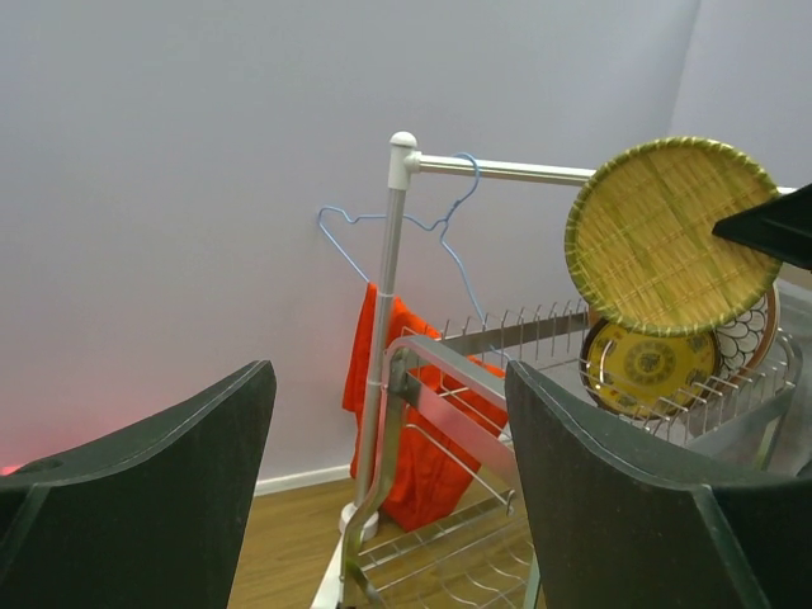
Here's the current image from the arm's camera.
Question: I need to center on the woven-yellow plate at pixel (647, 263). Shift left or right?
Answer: right

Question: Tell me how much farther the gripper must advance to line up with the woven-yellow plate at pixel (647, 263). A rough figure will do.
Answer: about 10 inches

